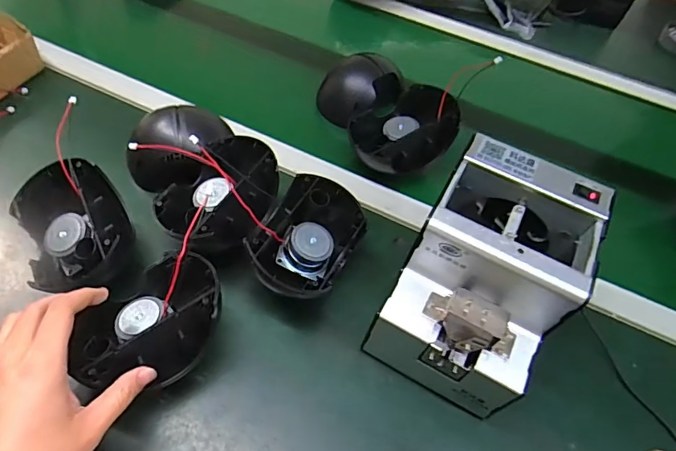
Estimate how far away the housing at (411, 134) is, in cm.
55.4
